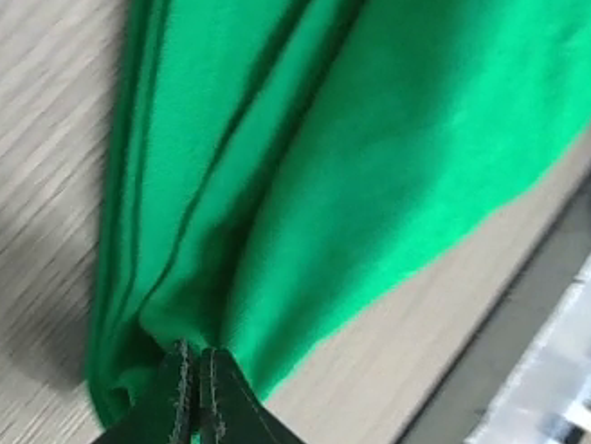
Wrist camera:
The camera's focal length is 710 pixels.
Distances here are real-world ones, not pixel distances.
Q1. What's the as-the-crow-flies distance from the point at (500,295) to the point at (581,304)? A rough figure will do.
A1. 22 centimetres

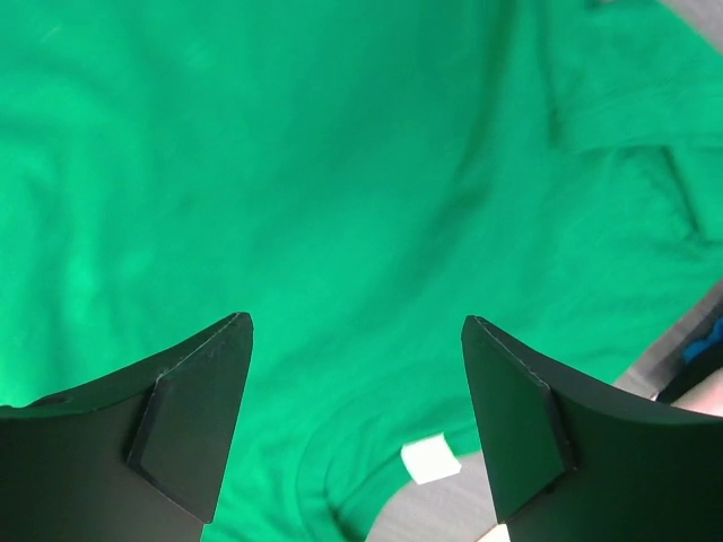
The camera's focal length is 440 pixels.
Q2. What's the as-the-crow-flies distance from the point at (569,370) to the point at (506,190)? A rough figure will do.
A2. 15 centimetres

